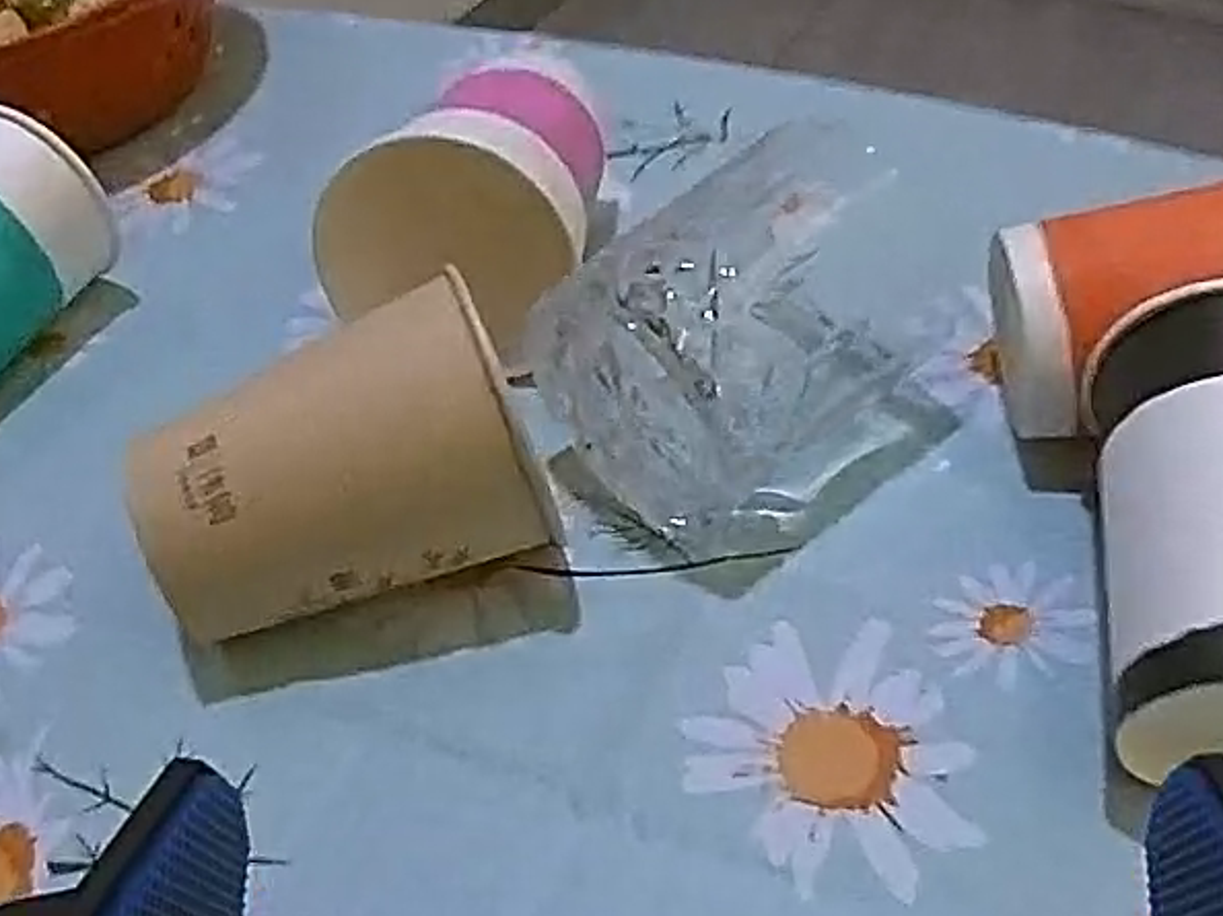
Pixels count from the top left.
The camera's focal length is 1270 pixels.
> Is the tan paper cup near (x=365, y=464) narrow enough to go between the gripper's fingers at their full opening of 3 in? (Y/N)
Y
> State which way the tan paper cup must move sideways for it to be horizontally centred in the photo.
right
